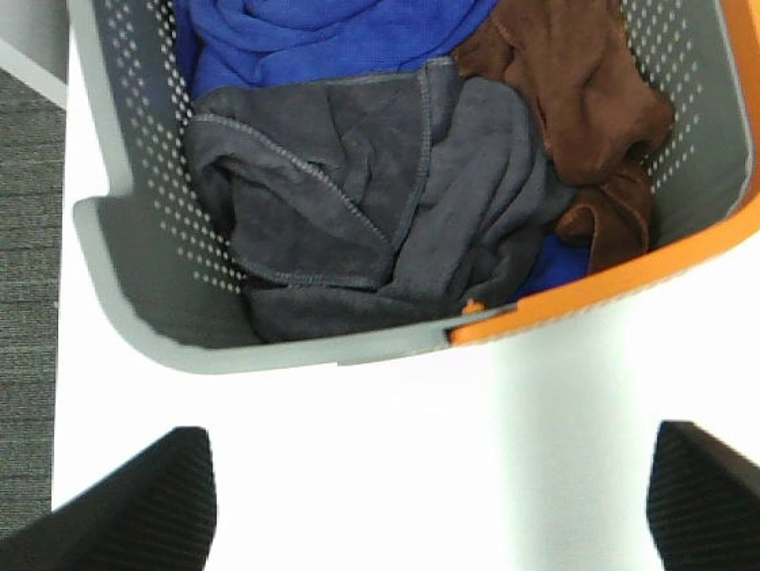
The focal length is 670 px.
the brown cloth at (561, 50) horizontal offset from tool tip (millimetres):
right 76
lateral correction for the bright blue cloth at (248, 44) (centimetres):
left 10.3
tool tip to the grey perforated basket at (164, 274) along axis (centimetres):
16.5
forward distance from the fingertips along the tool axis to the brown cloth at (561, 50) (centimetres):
29.1
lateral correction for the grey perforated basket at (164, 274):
left
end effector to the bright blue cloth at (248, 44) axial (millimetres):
325
